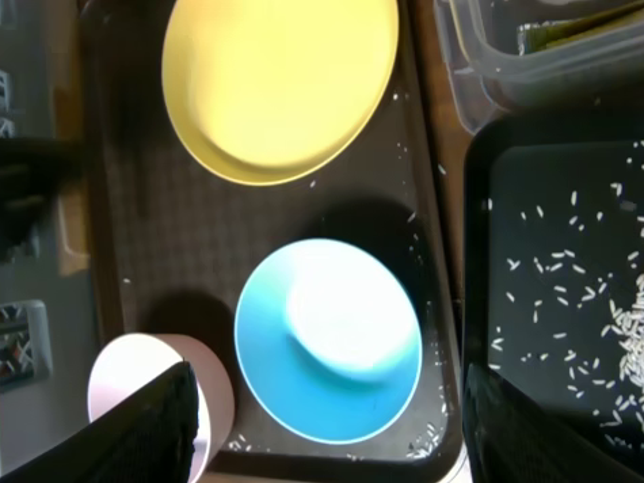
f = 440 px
Question: distance camera the spot at (643, 300)
Report lengths in m. Answer in a sentence.
Answer: I'd say 0.228 m.

Question: distance camera the spot at (164, 201)
Report lengths in m. Answer in a sentence.
Answer: I'd say 0.363 m.

Question: distance camera the spot at (553, 134)
Report lengths in m. Answer in a sentence.
Answer: I'd say 0.242 m.

Question: distance camera the spot at (406, 73)
Report lengths in m. Answer in a sentence.
Answer: I'd say 0.277 m.

